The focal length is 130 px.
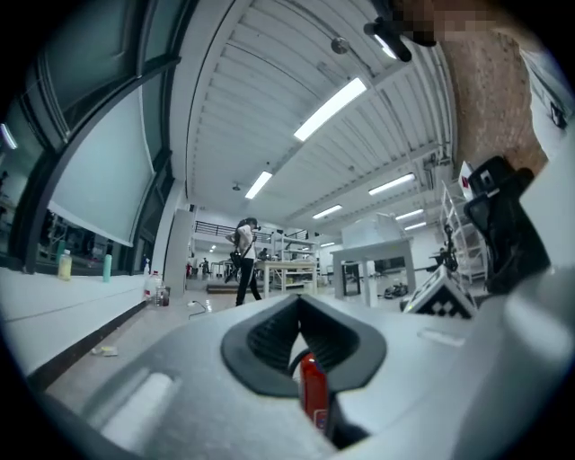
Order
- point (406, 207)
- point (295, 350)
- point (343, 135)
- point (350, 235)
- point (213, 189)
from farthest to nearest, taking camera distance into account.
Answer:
point (406, 207) > point (213, 189) > point (343, 135) > point (350, 235) > point (295, 350)

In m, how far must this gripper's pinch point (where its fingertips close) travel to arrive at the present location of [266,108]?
2.349

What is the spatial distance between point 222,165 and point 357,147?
2781 millimetres

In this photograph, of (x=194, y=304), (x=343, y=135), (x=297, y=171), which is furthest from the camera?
(x=297, y=171)

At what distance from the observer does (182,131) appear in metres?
1.474

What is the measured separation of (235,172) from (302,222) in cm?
302.2

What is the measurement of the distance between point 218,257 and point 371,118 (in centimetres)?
637.2

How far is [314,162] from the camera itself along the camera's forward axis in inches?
104.58

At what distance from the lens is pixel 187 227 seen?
7.777 ft

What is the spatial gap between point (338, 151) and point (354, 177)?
98.5 cm

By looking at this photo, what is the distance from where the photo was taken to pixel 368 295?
134.6cm

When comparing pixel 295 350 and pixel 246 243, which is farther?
pixel 246 243

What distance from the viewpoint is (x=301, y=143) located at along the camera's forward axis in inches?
84.08

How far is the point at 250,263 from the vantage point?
5.896 ft

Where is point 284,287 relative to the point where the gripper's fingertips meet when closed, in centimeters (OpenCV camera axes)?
(-19.2, 123.5, 267.5)

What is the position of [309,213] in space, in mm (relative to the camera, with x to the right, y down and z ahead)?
(564, -510, 4567)

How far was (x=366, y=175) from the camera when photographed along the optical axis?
9.749 ft

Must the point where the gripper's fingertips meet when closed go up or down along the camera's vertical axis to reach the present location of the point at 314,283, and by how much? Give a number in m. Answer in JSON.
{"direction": "down", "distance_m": 0.824}

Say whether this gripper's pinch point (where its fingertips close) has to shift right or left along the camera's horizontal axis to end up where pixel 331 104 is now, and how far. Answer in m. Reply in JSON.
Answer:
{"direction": "right", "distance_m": 0.467}

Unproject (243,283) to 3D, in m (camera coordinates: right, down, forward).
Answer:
(-0.667, 0.740, 1.686)

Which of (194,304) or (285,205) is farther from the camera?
(285,205)

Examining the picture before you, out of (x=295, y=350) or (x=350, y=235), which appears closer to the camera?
(x=295, y=350)

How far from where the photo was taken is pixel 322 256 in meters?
4.919

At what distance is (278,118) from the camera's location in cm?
173.7

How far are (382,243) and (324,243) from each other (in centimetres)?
422.0

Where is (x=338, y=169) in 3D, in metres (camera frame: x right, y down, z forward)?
(1.021, -1.333, 2.843)

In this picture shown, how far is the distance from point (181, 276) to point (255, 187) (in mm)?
2359
